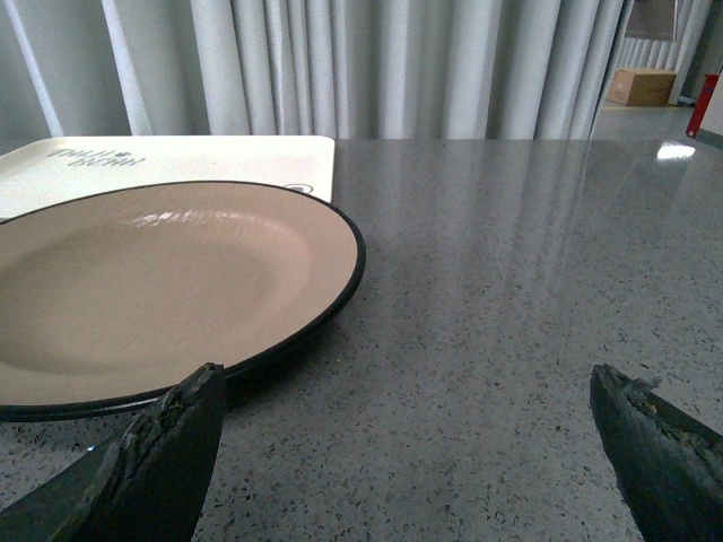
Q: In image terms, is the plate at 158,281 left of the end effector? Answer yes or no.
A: Yes.
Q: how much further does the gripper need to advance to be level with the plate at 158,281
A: Approx. 0.165 m.
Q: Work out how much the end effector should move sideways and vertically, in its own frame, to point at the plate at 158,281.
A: Left 0.136 m; down 0.074 m.
